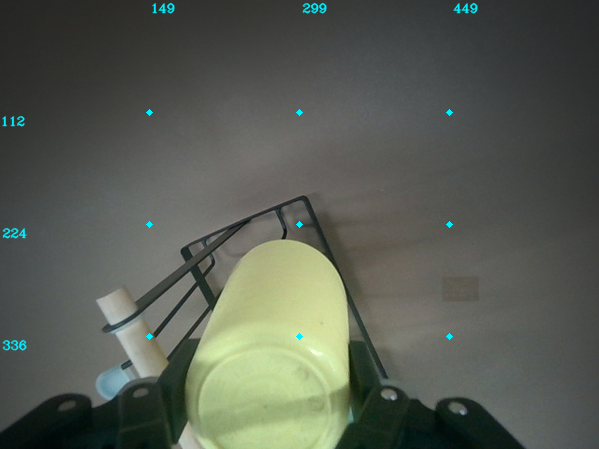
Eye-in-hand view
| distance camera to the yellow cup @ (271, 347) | 12.2 cm |
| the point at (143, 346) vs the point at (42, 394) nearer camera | the point at (143, 346) |
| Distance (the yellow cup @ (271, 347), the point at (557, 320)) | 29.5 cm |
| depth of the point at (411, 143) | 28.7 cm |
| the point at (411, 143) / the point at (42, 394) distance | 50.9 cm |
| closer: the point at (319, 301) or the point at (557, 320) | the point at (319, 301) |
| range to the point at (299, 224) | 32.2 cm |
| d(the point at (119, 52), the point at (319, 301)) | 29.1 cm |
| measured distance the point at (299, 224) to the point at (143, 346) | 17.8 cm |
